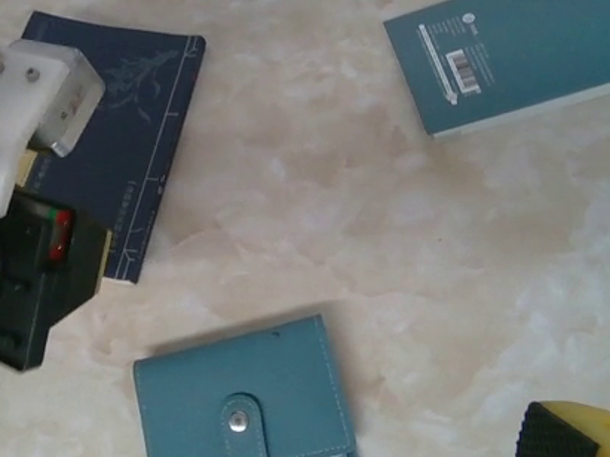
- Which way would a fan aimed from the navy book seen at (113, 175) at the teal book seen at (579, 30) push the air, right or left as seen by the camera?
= right
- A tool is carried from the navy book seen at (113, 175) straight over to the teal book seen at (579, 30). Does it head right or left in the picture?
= right
